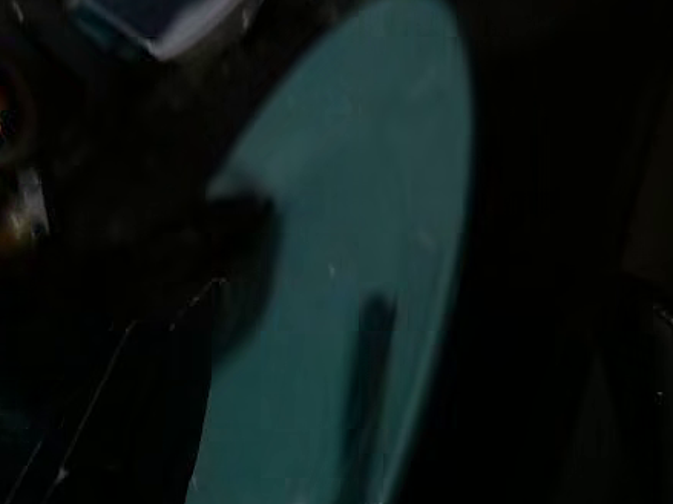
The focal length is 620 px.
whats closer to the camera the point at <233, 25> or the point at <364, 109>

Should be the point at <364, 109>.

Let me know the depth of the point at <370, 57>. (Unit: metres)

The depth is 0.219 m.

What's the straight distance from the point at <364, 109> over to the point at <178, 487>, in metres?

approx 0.161 m

